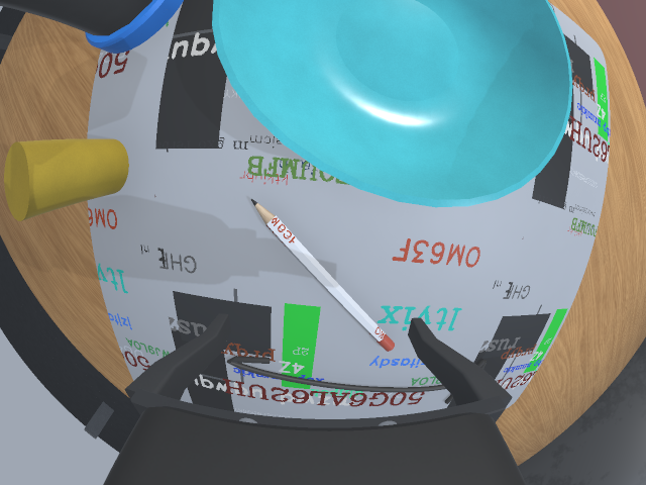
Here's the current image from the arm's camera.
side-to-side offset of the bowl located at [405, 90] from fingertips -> right 4.7 centimeters
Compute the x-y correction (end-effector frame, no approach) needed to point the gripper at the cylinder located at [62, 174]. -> left 12.9 centimeters; up 8.1 centimeters
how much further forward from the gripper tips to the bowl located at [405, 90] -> 4.5 centimeters
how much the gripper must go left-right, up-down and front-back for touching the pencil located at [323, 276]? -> right 0.2 centimeters; up 0.8 centimeters; forward 4.0 centimeters
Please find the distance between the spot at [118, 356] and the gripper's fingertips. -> 23.6 centimeters
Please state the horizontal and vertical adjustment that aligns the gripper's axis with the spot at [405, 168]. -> right 3.9 centimeters; up 7.1 centimeters
